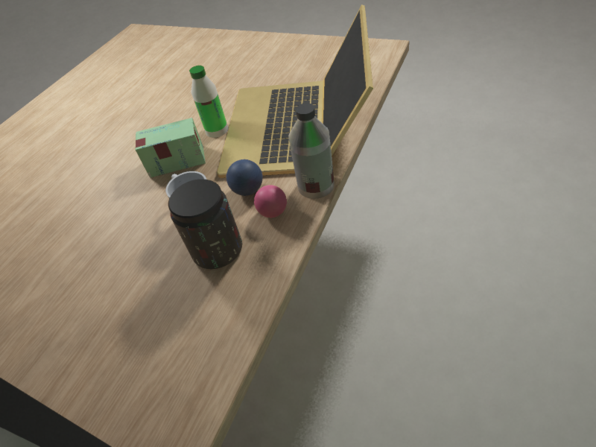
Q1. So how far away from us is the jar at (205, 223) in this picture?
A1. 633 mm

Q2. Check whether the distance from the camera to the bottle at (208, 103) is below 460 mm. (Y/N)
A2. N

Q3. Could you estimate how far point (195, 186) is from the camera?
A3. 662 mm

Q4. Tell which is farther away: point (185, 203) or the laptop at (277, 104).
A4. The laptop at (277, 104)

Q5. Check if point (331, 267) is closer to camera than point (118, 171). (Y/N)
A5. N

